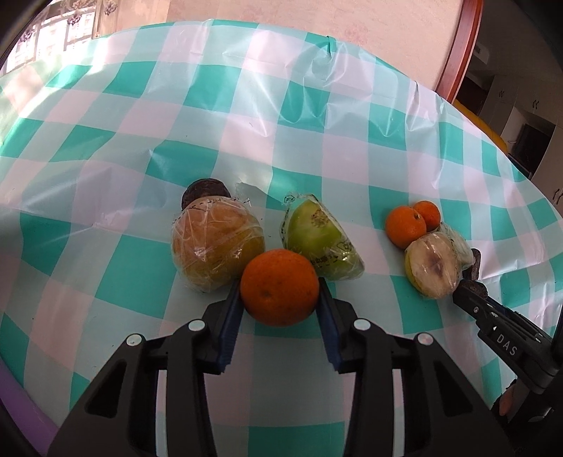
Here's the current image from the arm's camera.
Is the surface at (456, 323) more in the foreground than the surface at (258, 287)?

nope

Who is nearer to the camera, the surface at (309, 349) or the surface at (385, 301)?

the surface at (309, 349)

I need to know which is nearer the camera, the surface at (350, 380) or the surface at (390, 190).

the surface at (350, 380)

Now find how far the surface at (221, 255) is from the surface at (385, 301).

5.1 inches

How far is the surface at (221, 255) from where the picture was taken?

4.5 inches

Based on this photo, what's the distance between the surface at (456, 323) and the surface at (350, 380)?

5.4 inches

